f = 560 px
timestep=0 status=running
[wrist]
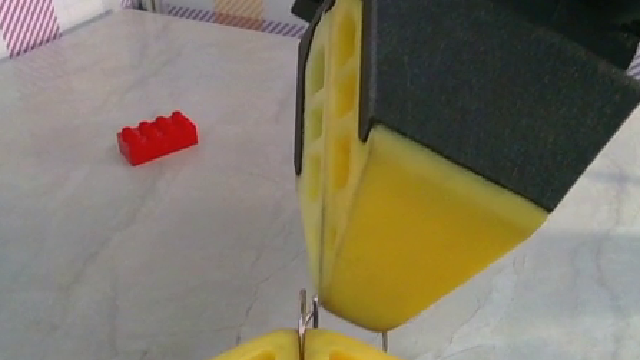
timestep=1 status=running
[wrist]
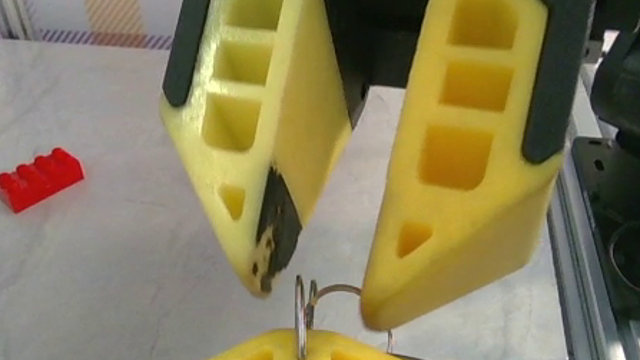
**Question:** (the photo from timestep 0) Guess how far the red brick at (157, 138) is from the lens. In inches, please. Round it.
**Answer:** 19

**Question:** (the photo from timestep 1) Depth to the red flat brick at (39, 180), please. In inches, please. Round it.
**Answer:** 18

